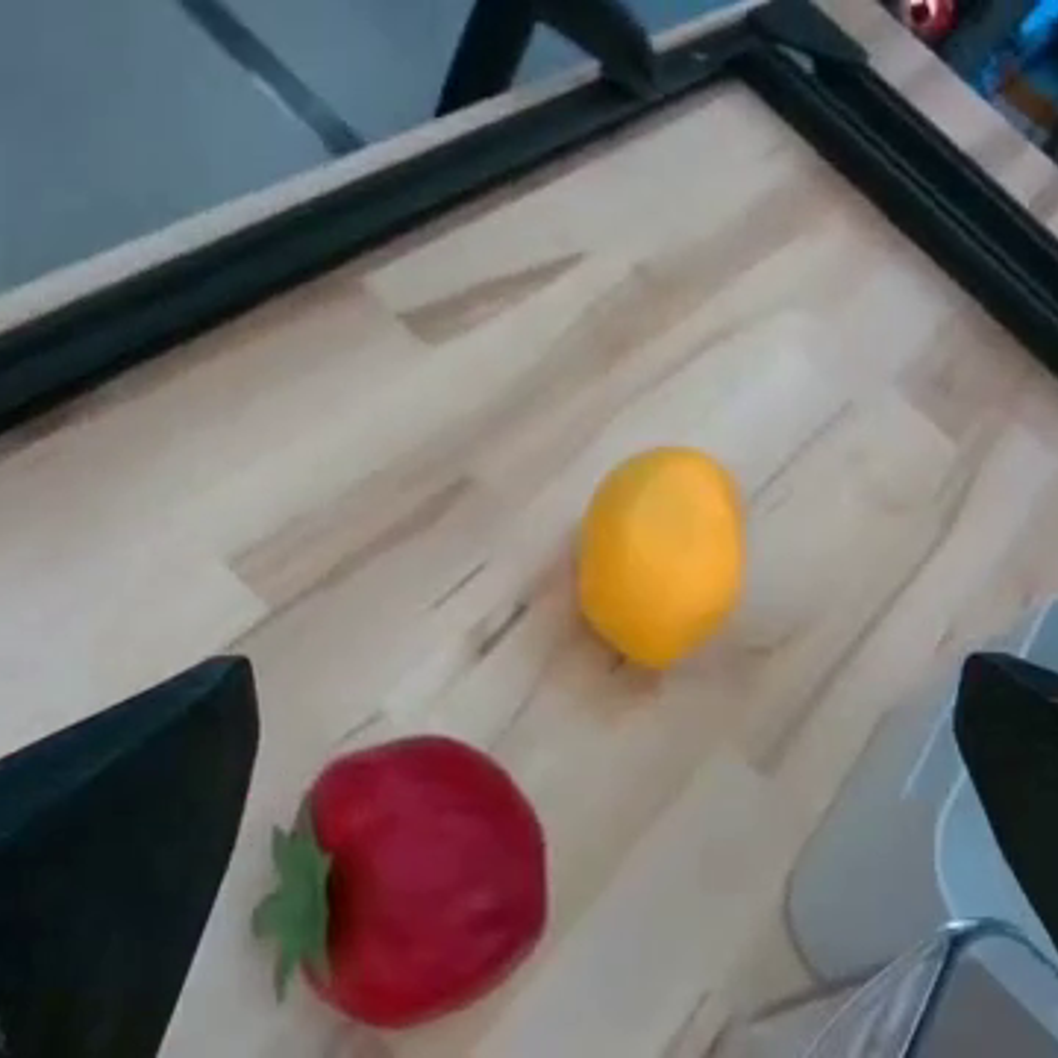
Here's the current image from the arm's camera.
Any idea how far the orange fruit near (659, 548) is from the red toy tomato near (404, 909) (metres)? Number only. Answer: 0.137
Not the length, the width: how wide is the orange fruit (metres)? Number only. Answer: 0.052
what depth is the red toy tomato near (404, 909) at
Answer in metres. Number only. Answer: 0.212
